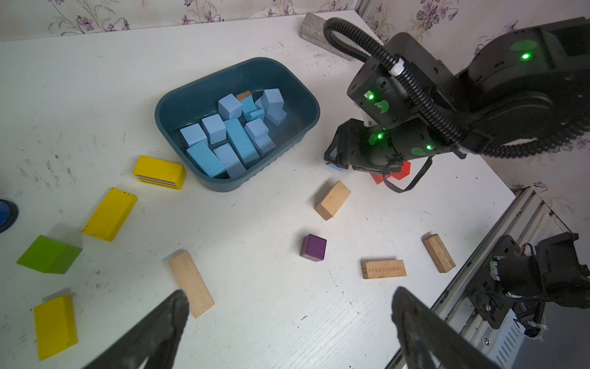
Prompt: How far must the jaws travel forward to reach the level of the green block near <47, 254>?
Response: Measured along the approach axis, the fingertips are short of the green block near <47, 254> by 10.5 cm.

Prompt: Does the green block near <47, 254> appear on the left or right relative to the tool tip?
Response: Relative to the gripper, the green block near <47, 254> is on the left.

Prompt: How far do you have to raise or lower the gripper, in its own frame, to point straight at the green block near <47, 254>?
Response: The gripper's vertical error to the green block near <47, 254>, expressed in its own frame, is 7.9 cm down.

